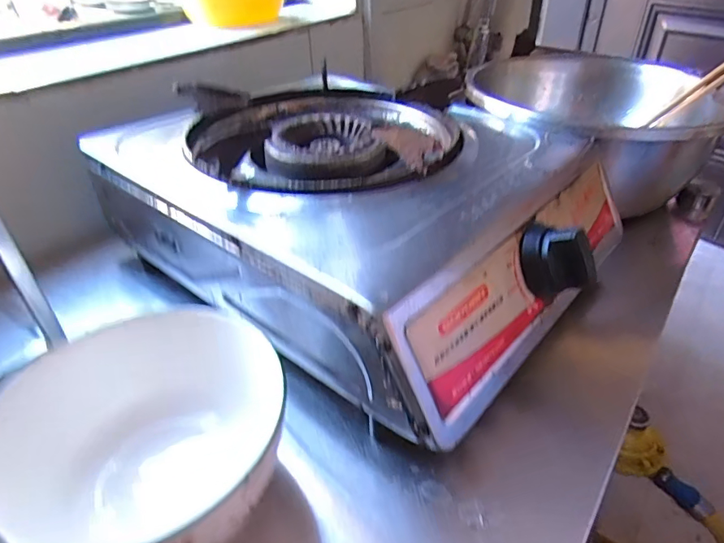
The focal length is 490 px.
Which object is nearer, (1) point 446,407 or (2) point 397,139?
(1) point 446,407

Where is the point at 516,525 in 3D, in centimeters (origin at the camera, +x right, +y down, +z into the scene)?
(8.2, 13.4, 25.4)

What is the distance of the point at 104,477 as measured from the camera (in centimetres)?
26.8

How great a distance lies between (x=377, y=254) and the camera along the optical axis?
0.273 metres

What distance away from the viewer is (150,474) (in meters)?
0.273

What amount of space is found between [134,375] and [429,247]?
185 millimetres

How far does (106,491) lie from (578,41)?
2094mm

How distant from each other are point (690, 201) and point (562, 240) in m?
0.319

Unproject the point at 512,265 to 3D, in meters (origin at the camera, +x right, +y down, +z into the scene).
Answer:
(0.096, -0.004, 0.306)

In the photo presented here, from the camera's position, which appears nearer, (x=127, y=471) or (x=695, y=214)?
(x=127, y=471)

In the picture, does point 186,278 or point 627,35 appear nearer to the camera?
point 186,278

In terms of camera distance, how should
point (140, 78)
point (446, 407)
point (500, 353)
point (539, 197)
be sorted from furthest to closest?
point (140, 78) → point (539, 197) → point (500, 353) → point (446, 407)

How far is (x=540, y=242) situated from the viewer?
0.310m

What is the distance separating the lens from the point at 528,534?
250 mm

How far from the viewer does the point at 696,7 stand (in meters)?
1.582

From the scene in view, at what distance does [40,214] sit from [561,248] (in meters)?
0.452

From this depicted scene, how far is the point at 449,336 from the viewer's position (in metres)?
0.264

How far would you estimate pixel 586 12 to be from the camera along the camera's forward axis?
1761 mm

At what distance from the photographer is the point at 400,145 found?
1.124ft

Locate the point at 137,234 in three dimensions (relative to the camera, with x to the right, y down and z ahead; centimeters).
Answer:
(-18.2, -3.0, 40.7)

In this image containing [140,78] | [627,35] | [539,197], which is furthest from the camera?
[627,35]

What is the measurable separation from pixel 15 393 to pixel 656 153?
506 mm
